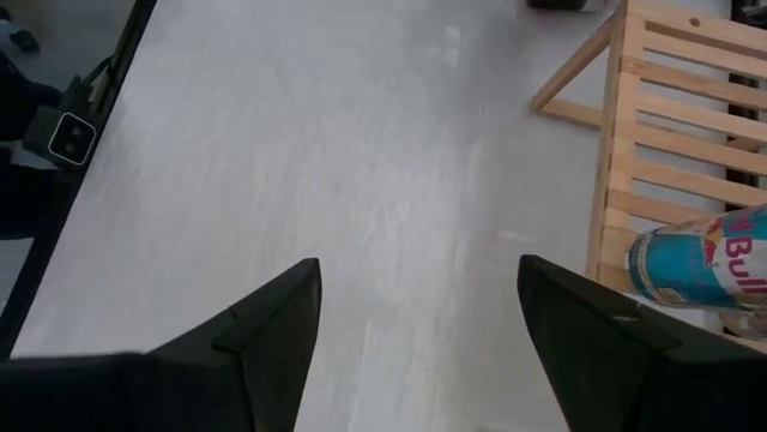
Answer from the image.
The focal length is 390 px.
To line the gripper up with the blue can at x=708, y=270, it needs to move 15.5 centimeters to the right.
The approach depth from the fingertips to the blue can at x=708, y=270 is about 7.9 centimeters.
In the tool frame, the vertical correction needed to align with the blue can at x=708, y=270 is 3.9 centimeters down.
